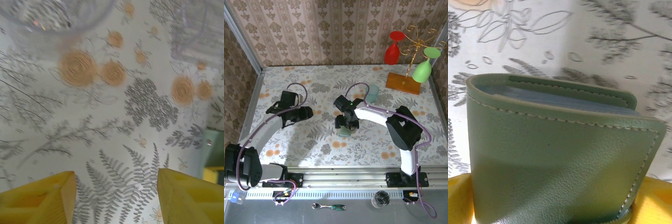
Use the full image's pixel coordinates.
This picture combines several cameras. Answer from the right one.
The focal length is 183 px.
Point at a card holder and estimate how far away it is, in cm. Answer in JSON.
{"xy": [556, 163], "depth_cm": 6.0}
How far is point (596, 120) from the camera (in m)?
0.054
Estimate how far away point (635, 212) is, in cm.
7.3
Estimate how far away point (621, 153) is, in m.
0.058
